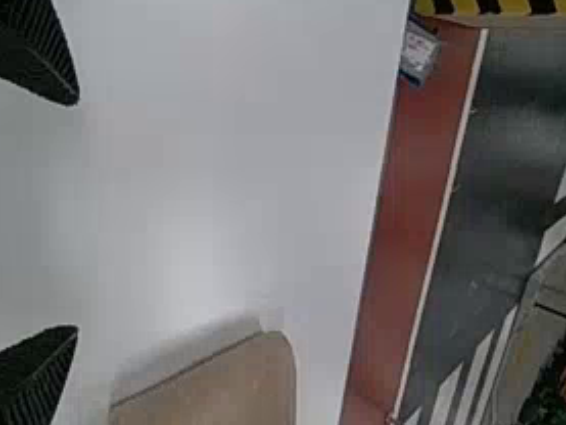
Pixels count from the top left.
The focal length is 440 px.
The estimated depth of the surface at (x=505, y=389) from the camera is 23.6 ft.
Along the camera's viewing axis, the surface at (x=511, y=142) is 12.3 ft out.
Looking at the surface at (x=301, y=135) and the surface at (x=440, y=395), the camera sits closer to the surface at (x=301, y=135).
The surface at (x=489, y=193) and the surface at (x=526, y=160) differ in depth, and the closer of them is the surface at (x=489, y=193).
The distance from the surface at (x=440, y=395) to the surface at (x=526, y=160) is 7.9 ft.
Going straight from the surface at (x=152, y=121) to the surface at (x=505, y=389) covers 27.2 ft.
